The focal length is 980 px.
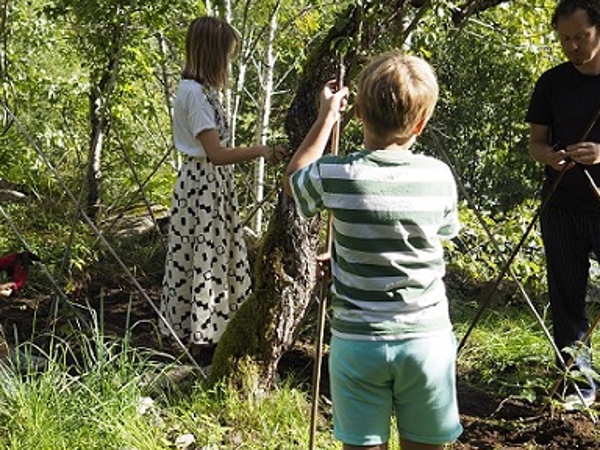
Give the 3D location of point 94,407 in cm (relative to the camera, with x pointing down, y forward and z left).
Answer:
(65, 348, 74)

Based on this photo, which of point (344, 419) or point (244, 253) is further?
point (244, 253)

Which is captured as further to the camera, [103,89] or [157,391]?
[103,89]

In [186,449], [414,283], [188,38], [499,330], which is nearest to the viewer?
[414,283]

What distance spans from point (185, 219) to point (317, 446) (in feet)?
4.17

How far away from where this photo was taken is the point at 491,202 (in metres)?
8.22

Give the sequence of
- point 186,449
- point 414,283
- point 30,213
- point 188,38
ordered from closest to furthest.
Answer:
point 414,283, point 186,449, point 188,38, point 30,213

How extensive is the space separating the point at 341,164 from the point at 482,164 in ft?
23.7

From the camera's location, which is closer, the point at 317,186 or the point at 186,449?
the point at 317,186

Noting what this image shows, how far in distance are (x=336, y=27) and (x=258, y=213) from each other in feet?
8.63

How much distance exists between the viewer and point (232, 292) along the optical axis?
4.42 m

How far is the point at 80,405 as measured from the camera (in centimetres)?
347

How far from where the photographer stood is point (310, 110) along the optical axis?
12.6 ft

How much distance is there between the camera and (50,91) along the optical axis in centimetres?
621

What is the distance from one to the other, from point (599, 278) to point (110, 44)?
12.8ft

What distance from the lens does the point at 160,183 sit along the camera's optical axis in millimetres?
6584

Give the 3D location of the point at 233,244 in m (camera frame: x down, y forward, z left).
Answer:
(0.09, 4.37, 0.30)

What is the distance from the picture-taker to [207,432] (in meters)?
3.59

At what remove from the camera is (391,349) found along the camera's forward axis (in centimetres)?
236

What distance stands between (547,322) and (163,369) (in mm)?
2593

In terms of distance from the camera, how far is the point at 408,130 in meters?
2.43

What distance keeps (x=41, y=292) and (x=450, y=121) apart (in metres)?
5.19

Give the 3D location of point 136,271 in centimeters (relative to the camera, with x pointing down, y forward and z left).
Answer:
(28, 587, 98)
